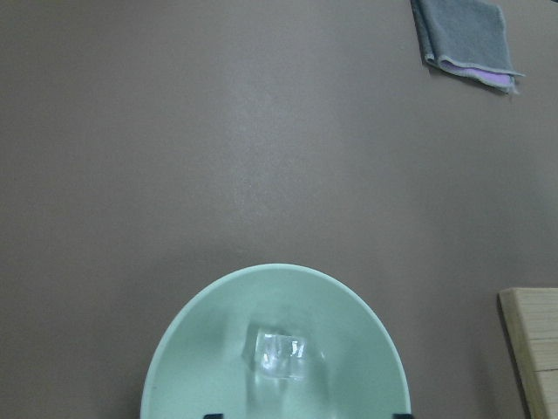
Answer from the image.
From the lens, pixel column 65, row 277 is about 9.1 in away.
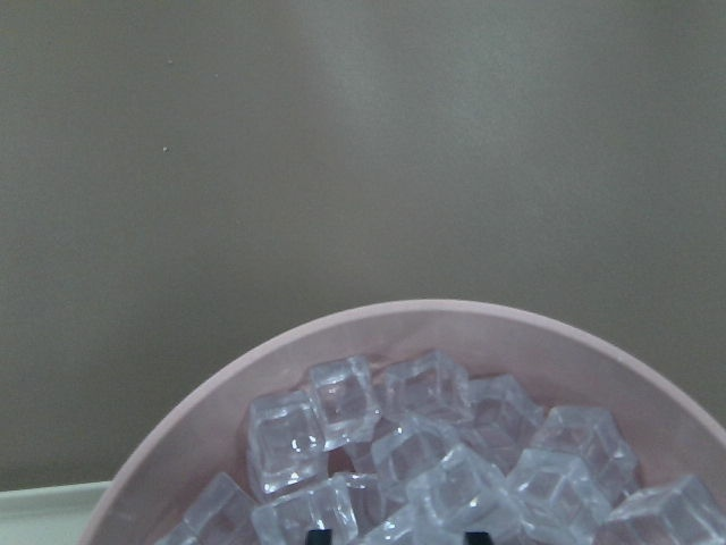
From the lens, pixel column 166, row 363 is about 9.8 in away.
